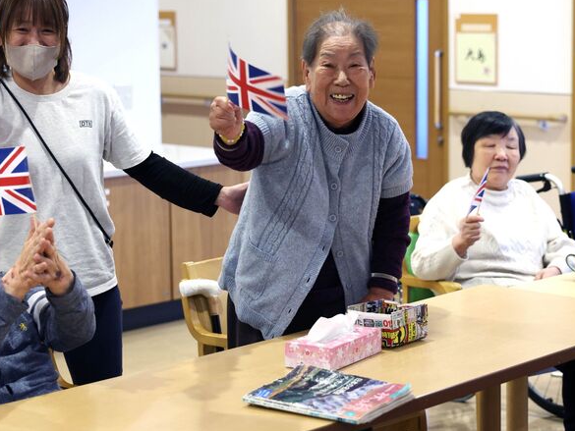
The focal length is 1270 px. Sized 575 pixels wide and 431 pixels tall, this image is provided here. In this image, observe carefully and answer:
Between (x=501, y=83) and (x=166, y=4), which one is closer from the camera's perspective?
(x=501, y=83)

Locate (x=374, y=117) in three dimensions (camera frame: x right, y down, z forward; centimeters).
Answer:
(22, -24, 313)

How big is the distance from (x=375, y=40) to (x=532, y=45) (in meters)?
4.46

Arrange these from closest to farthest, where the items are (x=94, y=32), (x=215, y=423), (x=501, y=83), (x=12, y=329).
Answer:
1. (x=215, y=423)
2. (x=12, y=329)
3. (x=94, y=32)
4. (x=501, y=83)

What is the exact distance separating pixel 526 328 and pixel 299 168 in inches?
27.3

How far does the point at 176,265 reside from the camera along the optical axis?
6.09 m

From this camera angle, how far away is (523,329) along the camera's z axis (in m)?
3.12

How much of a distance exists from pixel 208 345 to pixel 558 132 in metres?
3.92

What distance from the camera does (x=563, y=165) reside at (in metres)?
7.31

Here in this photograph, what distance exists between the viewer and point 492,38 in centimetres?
747

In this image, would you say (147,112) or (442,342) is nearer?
(442,342)

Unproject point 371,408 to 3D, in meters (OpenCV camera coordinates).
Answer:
(0.16, 0.37, 2.46)

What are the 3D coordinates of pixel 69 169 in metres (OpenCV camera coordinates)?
(-0.53, -0.11, 3.10)

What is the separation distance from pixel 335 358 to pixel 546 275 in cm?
164

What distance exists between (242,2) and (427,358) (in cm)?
614

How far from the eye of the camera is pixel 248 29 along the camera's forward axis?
873cm

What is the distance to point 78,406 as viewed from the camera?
2.56 meters

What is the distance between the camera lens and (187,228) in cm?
610

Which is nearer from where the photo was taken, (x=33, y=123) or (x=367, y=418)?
(x=367, y=418)

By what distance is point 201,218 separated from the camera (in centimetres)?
614

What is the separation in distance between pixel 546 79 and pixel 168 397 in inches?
202

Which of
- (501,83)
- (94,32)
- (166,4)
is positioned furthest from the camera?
(166,4)

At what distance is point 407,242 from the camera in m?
3.21
